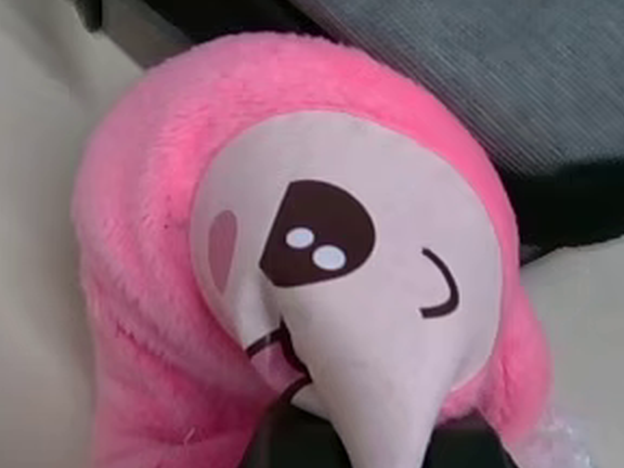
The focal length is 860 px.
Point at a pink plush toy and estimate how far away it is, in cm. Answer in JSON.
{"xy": [300, 235], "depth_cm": 8.4}
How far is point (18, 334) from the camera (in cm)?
14.7
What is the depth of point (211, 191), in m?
0.095
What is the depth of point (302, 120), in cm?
9.6
